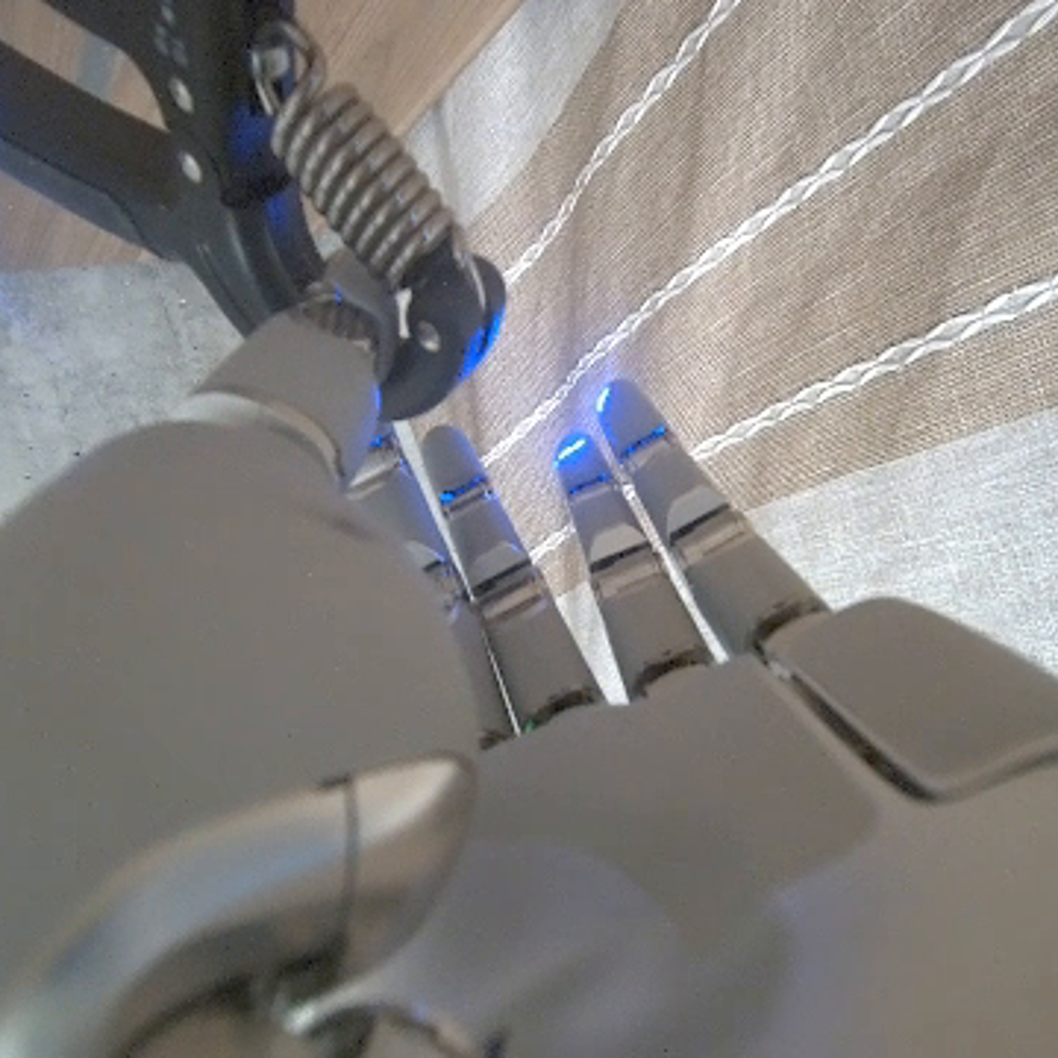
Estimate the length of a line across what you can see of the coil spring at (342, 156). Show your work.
True size ~ 1.5 cm
Opposite edges: (303, 190), (382, 124)
Size in the image = sqrt((382 - 303)**2 + (190 - 124)**2) = 103 px
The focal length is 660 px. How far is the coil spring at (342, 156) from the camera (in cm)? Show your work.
Depth = focal length * true size / size in the image = 660 * 1.5 / 103 = 9.6 cm
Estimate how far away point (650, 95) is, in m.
0.433
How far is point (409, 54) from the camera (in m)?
0.479
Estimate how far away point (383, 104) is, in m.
0.530
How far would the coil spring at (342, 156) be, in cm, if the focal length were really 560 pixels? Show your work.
Depth = focal length * true size / size in the image = 560 * 1.5 / 103 = 8.2 cm
